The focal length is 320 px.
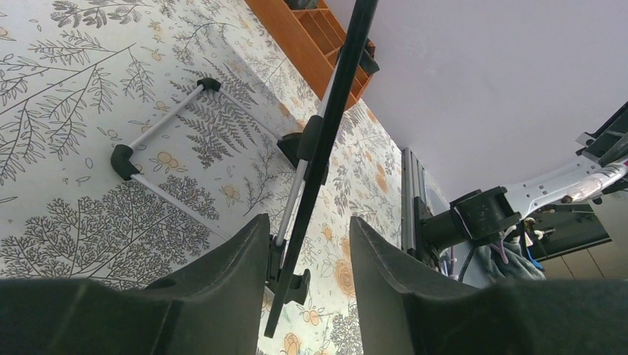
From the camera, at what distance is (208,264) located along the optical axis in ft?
0.287

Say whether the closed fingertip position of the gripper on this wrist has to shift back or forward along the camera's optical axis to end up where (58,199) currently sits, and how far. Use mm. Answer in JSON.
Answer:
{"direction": "forward", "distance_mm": 30}

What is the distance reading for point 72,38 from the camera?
0.770ft

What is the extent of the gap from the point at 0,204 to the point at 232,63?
28.7 centimetres

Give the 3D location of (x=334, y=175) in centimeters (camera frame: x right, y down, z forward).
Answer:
(2.7, -0.7, 45.9)

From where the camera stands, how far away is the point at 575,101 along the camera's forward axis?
718 millimetres

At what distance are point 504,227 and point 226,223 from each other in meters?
0.447

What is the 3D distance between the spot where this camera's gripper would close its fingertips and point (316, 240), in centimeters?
20.6

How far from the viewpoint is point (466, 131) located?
0.805 metres

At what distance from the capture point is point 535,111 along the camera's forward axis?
0.747m

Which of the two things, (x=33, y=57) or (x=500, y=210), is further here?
(x=500, y=210)

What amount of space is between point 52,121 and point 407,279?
0.230m

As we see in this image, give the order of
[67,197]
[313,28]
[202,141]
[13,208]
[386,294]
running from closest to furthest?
1. [386,294]
2. [13,208]
3. [67,197]
4. [202,141]
5. [313,28]

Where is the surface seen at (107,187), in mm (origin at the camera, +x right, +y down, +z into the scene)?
(-134, 4, 203)

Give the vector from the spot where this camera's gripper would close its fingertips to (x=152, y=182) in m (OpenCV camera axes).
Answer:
(-0.116, -0.018, 0.081)

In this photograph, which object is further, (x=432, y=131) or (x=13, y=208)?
(x=432, y=131)

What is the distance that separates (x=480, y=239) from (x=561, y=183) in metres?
0.155

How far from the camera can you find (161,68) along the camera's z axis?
0.293 metres

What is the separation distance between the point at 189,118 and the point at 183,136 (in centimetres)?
2.4

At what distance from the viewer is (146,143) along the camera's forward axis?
24.3 cm

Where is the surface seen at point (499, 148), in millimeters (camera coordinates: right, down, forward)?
(472, -83, 811)

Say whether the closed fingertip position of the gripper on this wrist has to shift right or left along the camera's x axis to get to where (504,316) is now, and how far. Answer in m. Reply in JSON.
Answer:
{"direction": "right", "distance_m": 0.023}

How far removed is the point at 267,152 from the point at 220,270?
11.15 inches

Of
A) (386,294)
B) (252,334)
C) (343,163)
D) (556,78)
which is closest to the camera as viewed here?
(386,294)

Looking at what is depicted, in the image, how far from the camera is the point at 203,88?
319 mm

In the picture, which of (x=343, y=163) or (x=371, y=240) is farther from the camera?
(x=343, y=163)

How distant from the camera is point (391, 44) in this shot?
73.6 centimetres
